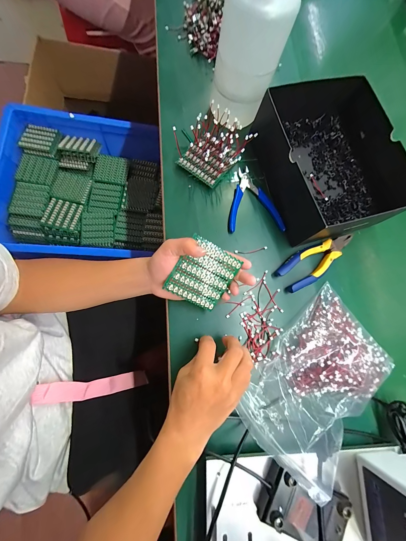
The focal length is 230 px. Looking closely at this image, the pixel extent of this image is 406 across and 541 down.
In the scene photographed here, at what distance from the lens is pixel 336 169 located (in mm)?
435

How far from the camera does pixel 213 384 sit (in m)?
0.27

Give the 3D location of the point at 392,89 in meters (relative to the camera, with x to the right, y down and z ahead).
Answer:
(0.491, -0.469, 0.589)

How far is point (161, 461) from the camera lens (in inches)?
10.20

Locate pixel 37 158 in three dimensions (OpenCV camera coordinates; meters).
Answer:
(-0.445, -0.301, 0.611)

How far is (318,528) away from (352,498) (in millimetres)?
74

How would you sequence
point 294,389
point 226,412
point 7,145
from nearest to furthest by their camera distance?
point 226,412 → point 294,389 → point 7,145

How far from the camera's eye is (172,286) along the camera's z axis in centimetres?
30.9

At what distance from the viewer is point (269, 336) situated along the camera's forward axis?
1.163ft

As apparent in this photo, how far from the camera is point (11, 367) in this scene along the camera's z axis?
0.29 m

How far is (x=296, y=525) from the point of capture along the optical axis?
271 millimetres

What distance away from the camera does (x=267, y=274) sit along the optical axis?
0.38m

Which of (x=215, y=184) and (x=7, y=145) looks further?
(x=7, y=145)

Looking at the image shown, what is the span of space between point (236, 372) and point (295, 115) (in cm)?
46.2

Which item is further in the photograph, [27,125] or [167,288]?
[27,125]

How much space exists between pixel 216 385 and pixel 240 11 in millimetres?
457

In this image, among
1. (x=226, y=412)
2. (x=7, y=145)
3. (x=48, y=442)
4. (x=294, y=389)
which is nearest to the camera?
(x=226, y=412)

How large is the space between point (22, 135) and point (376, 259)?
1129 millimetres

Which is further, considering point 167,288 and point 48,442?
point 48,442

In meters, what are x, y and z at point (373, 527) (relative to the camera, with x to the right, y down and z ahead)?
(0.210, 0.317, 0.280)

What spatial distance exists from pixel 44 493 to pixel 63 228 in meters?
0.53

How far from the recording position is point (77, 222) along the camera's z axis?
0.59m

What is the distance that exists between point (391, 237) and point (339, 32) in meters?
0.60
